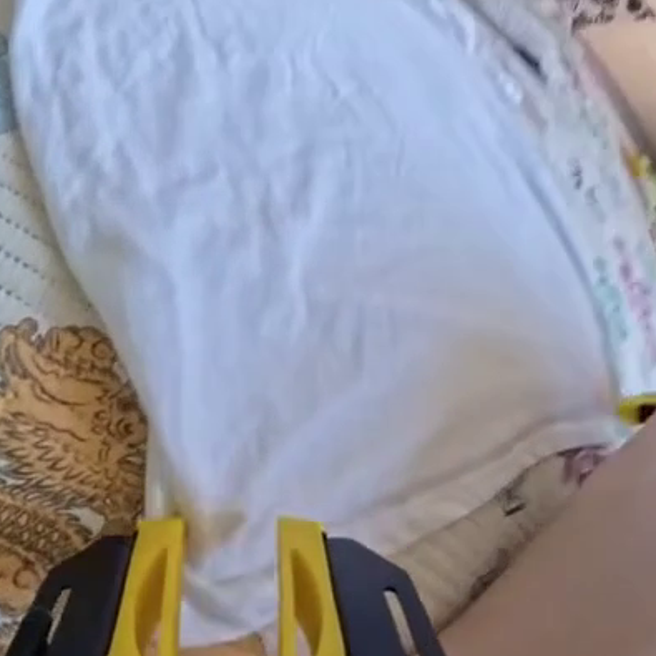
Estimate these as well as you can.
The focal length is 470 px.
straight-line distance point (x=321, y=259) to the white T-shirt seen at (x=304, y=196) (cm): 3.5
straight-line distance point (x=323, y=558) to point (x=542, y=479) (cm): 26.7
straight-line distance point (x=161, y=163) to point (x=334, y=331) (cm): 10.4
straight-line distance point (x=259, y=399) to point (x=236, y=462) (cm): 2.8
